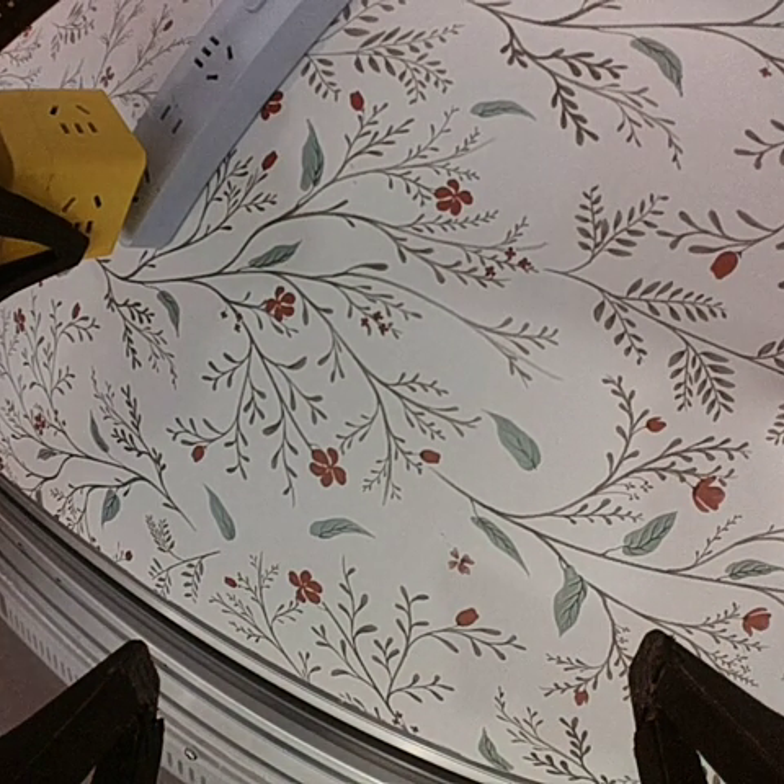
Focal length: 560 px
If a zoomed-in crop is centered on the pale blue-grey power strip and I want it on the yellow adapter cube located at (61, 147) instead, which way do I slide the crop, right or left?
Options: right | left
left
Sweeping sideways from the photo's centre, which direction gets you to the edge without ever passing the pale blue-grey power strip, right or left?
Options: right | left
right
